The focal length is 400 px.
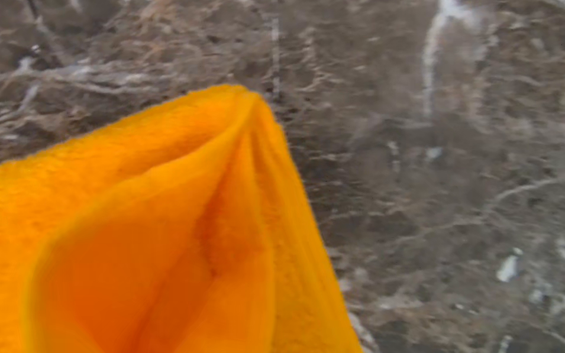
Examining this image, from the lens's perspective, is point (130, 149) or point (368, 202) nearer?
point (130, 149)

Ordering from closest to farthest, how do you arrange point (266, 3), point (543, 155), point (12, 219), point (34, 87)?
1. point (12, 219)
2. point (34, 87)
3. point (266, 3)
4. point (543, 155)

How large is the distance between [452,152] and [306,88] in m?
0.066

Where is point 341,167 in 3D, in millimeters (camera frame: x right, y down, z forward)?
(23, -3, 164)

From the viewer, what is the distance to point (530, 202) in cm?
18.1

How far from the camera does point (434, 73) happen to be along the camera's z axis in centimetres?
17.6

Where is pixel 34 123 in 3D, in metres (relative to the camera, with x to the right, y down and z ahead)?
(-0.092, -0.018, 0.139)

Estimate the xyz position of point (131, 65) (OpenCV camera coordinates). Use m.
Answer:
(-0.059, -0.040, 0.148)

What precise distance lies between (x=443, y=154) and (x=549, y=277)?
0.067m

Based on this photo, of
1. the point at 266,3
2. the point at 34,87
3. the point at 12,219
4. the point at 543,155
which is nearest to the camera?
the point at 12,219

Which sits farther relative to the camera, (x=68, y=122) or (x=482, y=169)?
(x=482, y=169)

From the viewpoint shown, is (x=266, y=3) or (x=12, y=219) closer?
(x=12, y=219)

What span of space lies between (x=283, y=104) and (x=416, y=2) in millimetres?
72

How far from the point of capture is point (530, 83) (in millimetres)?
185

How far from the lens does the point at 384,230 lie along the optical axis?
0.165 m

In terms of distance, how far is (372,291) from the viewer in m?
0.162

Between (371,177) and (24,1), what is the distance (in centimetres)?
14.9

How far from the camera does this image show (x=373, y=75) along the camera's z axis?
17.0 cm

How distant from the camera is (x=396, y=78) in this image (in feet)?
0.564

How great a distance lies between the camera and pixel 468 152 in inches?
6.94

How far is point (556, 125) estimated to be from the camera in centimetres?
18.6

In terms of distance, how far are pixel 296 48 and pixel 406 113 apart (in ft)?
0.171

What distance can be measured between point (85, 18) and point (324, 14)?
9.5 centimetres
